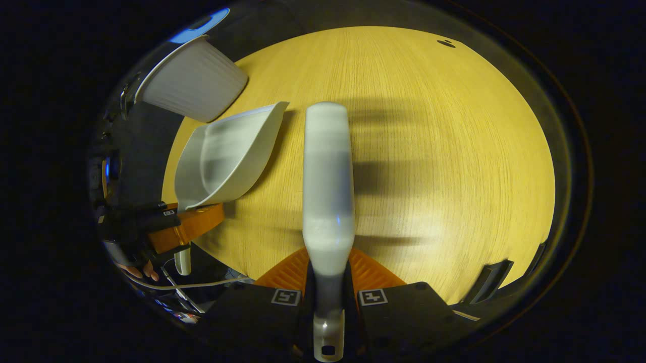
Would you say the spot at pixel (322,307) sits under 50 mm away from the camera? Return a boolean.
false
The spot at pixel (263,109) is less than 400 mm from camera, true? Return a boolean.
true
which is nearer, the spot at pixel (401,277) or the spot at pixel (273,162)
Of the two, the spot at pixel (401,277) and the spot at pixel (273,162), the one nearest the camera is the spot at pixel (401,277).
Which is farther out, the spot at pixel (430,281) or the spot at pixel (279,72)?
Checking the spot at pixel (430,281) against the spot at pixel (279,72), the farther from the camera turns out to be the spot at pixel (279,72).
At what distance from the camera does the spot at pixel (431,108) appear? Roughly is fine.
The picture puts the spot at pixel (431,108) at a depth of 151 mm.
